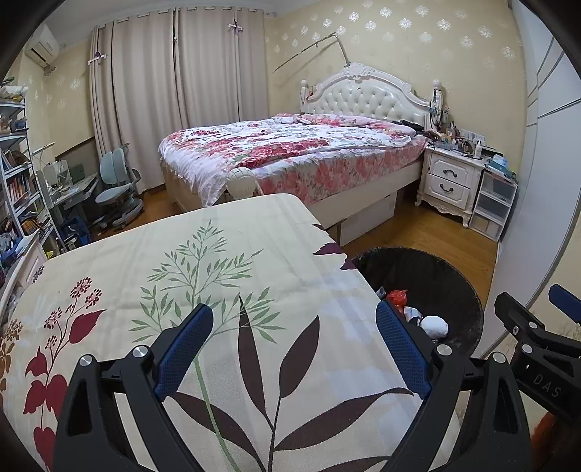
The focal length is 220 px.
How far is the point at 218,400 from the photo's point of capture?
14.7cm

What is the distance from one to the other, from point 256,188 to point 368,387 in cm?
64.2

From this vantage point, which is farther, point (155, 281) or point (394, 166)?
point (394, 166)

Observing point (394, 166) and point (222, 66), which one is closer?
point (394, 166)

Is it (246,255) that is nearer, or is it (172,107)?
(246,255)

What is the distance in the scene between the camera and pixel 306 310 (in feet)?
0.755

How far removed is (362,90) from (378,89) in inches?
7.75

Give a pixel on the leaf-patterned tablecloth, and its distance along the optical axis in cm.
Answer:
(218, 261), 29.9 cm

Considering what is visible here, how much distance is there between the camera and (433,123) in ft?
5.053

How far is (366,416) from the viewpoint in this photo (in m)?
0.134

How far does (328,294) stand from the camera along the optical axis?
248 millimetres

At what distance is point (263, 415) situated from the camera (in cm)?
13.8

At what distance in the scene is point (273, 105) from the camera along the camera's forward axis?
2983mm

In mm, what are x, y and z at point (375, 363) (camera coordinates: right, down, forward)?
(77, 111, 175)

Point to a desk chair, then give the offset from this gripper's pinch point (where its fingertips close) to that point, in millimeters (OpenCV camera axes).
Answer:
(118,189), offset (-1812, -605, 1619)

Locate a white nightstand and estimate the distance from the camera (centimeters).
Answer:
(452,180), 138.5 centimeters

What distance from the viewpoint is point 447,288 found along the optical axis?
34.8 cm

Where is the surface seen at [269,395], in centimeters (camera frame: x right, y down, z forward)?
(-1.8, 12.6, 15.4)

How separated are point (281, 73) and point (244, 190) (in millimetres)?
3221

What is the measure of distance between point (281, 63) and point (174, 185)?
245.9cm

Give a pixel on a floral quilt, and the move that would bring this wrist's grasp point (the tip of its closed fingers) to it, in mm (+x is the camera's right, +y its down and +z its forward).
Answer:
(291, 153), offset (-4, -387, 684)
